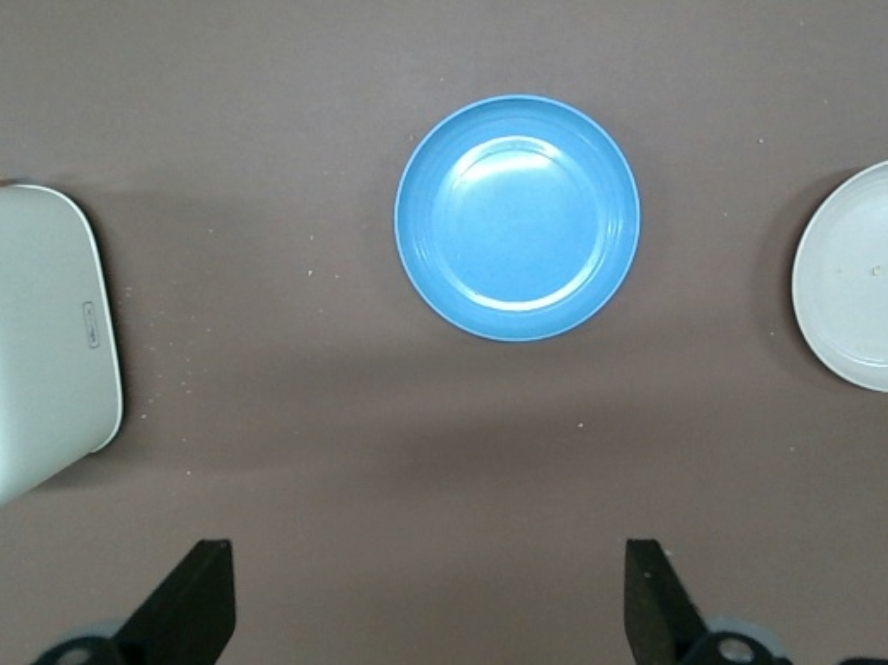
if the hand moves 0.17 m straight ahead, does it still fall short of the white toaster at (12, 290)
yes
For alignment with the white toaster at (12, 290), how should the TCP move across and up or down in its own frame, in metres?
left 0.303 m and up 0.045 m
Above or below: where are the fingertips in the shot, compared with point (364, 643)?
above
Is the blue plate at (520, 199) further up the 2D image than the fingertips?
yes
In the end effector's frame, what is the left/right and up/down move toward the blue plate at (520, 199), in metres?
right 0.048 m and up 0.113 m
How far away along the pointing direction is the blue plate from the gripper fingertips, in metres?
~0.400 m
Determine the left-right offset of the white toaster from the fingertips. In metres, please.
left 0.303 m
